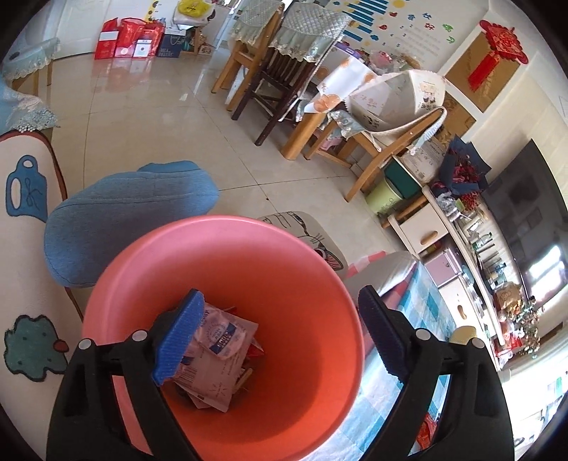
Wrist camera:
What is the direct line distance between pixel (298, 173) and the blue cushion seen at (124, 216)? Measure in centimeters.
About 119.1 cm
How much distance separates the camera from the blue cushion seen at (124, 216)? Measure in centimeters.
About 19.0 cm
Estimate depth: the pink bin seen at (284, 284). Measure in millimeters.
About 231 mm
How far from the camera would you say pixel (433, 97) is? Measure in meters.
About 0.837 m
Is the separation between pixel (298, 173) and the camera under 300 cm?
Yes
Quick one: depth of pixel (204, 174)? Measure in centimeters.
About 28.0 cm
